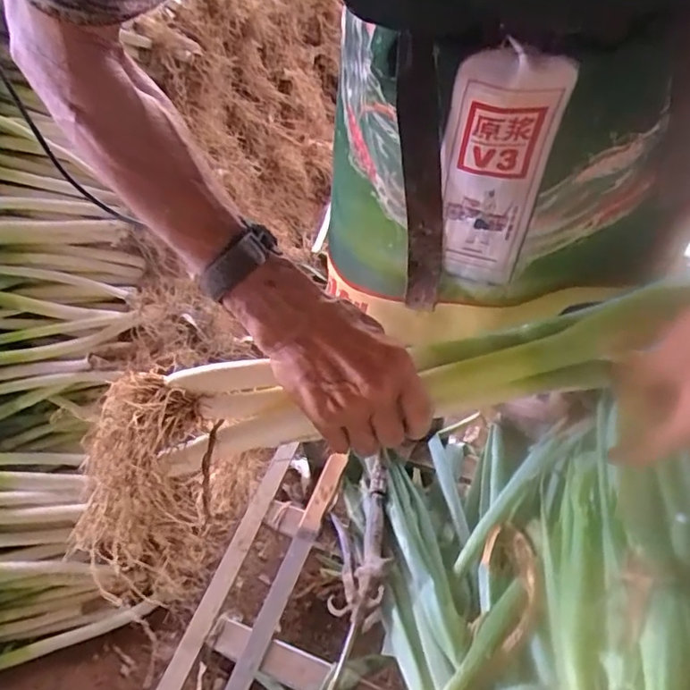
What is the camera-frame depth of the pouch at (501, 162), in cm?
45.2
